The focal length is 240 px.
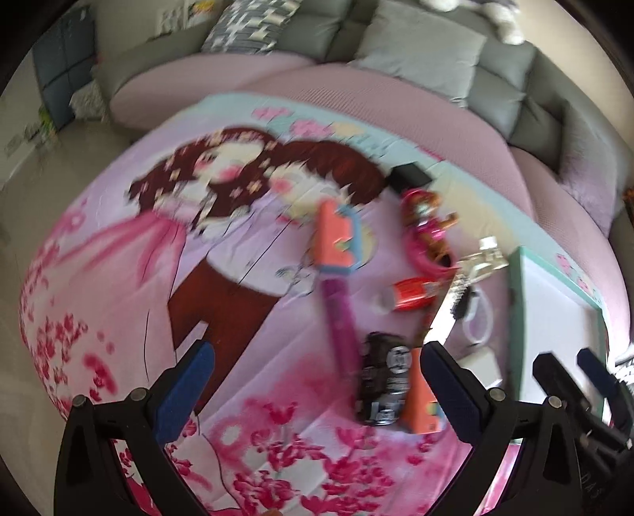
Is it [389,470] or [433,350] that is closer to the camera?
[433,350]

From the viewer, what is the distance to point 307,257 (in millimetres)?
216

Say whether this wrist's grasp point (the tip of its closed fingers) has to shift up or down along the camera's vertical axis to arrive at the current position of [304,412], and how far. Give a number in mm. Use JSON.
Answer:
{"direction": "down", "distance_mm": 63}

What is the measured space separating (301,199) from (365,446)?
23.1cm

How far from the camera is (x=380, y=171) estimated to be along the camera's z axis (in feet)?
0.916

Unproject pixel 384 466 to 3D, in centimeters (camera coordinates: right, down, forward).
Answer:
(5.1, 14.4, 13.4)

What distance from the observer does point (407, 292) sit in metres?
0.189

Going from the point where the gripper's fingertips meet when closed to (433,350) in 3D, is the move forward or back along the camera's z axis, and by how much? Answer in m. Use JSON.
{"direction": "back", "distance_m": 0.037}

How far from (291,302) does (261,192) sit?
0.409 ft

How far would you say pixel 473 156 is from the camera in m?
0.369

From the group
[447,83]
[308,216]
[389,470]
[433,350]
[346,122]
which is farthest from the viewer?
[447,83]

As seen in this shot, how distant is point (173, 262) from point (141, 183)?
145mm

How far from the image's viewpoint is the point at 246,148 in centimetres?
27.1

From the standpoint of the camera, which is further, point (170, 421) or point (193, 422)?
point (193, 422)

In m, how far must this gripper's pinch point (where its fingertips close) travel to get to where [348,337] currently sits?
0.054

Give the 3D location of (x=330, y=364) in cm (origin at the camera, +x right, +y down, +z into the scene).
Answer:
(1.1, 6.7, 17.2)

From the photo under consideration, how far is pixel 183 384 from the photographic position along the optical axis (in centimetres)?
7.4

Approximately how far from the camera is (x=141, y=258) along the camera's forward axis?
19.1 cm

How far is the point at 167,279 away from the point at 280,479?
0.186m

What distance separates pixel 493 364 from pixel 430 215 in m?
0.151

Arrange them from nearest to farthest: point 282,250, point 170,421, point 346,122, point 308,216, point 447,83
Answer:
1. point 170,421
2. point 282,250
3. point 308,216
4. point 346,122
5. point 447,83

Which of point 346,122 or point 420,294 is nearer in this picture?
point 420,294

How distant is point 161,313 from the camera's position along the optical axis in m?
0.172

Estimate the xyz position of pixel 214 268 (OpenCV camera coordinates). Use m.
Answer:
(-0.087, -0.005, 0.198)

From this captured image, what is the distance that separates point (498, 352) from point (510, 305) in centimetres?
6.3

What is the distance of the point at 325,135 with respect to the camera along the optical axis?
304mm

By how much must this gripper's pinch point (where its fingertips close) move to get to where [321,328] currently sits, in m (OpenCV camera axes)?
(0.005, 0.007, 0.055)
